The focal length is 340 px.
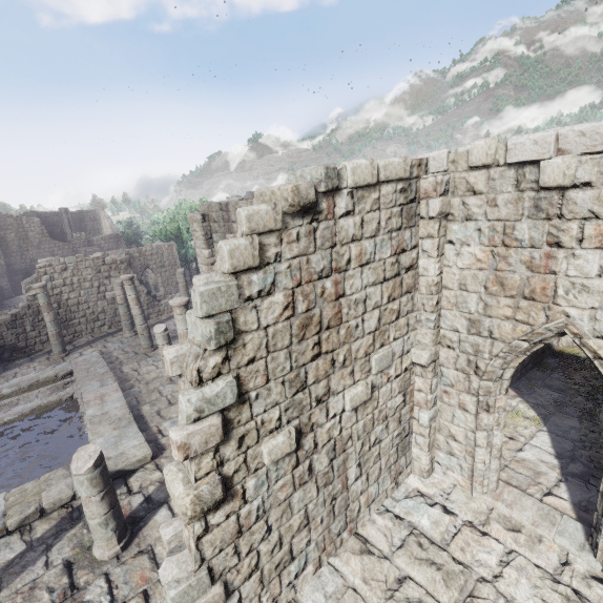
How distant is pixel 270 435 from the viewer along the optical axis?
4994 mm

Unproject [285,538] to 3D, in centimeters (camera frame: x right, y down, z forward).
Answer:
(-27, 384, 551)

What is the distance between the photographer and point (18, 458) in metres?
10.3

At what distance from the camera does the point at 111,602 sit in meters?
5.99

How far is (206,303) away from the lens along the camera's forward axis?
13.0ft

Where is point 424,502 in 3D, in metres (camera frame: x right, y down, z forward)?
(2.59, 4.24, 7.24)

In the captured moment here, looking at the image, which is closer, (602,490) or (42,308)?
(602,490)

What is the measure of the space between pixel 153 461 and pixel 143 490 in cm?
98

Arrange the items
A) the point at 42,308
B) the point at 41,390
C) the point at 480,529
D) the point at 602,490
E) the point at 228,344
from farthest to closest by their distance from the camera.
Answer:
the point at 42,308 → the point at 41,390 → the point at 480,529 → the point at 602,490 → the point at 228,344

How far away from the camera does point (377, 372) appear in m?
6.28

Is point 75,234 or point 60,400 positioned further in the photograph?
point 75,234

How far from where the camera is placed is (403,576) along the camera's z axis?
5.97 metres

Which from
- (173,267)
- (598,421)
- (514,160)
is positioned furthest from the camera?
(173,267)

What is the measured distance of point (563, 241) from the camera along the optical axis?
4.95 m

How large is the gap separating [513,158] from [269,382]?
4.93 m

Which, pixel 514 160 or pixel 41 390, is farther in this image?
pixel 41 390

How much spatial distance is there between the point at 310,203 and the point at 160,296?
33394mm

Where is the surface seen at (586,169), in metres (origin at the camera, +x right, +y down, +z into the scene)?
(3.79, -1.76, 4.56)

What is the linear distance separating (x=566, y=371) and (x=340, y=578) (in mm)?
10392

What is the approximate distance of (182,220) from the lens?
143 ft

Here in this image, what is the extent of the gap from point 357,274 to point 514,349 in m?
2.96

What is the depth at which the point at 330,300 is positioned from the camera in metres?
5.25

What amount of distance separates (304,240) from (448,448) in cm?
579
